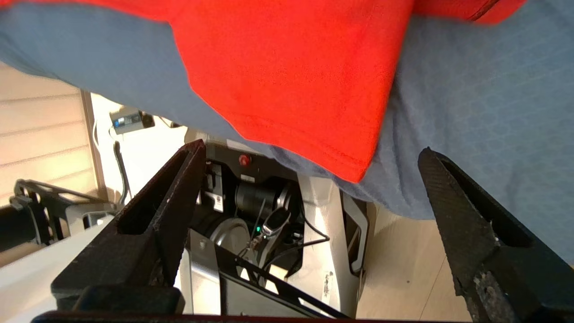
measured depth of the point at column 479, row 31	5.7 inches
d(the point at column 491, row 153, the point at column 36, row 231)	30.8 inches
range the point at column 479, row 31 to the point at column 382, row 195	5.0 inches
